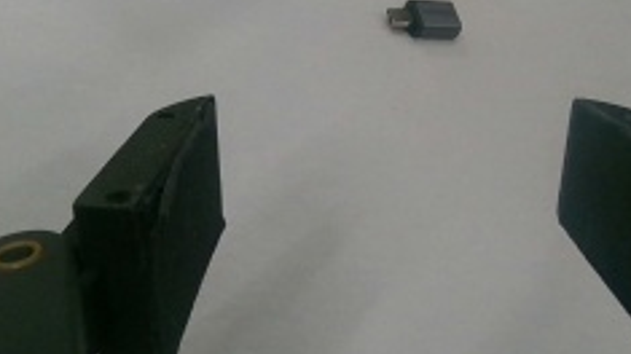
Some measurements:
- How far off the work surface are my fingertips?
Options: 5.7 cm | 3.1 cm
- 5.7 cm
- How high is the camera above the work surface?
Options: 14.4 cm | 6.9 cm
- 14.4 cm
